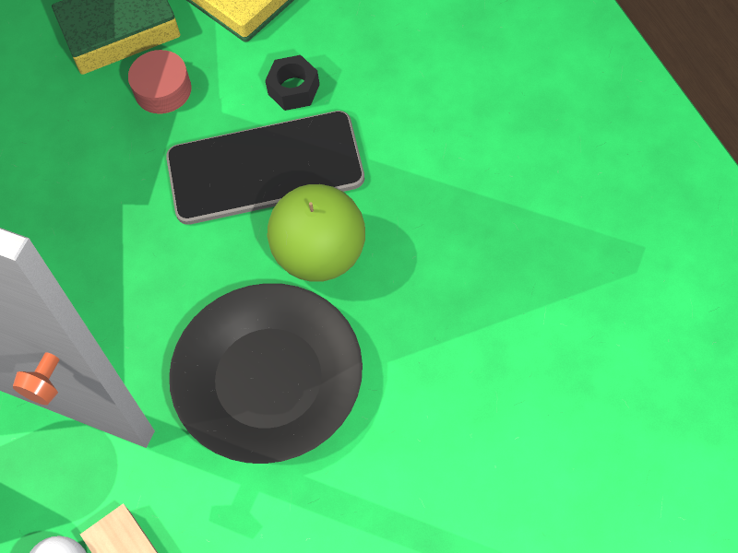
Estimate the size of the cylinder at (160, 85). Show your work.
True span ~ 5.5 cm
Edge pixels: (149, 51), (169, 112)
Span in the image = sqrt((169 - 149)**2 + (112 - 51)**2) = 64 px
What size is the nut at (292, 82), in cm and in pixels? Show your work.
True span ~ 4.3 cm
Edge pixels: (267, 87), (318, 77)
Span in the image = sqrt((318 - 267)**2 + (87 - 77)**2) = 52 px
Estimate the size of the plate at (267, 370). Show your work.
True span ~ 14.2 cm
Edge pixels: (198, 441), (333, 305)
Span in the image = sqrt((333 - 198)**2 + (441 - 305)**2) = 192 px
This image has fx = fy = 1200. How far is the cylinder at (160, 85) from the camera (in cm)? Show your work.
Distance from the camera = focal length * true span / span in the image = 1200 * 5.5 / 64 = 103.1 cm
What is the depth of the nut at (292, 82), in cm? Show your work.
Distance from the camera = focal length * true span / span in the image = 1200 * 4.3 / 52 = 99.2 cm
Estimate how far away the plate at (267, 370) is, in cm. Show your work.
Distance from the camera = focal length * true span / span in the image = 1200 * 14.2 / 192 = 88.8 cm
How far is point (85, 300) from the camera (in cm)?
93.4
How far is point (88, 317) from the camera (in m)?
0.927
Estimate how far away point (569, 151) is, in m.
0.969
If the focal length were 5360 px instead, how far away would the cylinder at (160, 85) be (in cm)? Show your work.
Distance from the camera = focal length * true span / span in the image = 5360 * 5.5 / 64 = 460.6 cm
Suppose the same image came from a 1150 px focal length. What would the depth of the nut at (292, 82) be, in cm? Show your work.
Distance from the camera = focal length * true span / span in the image = 1150 * 4.3 / 52 = 95.1 cm
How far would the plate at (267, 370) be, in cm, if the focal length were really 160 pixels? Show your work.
Distance from the camera = focal length * true span / span in the image = 160 * 14.2 / 192 = 11.8 cm
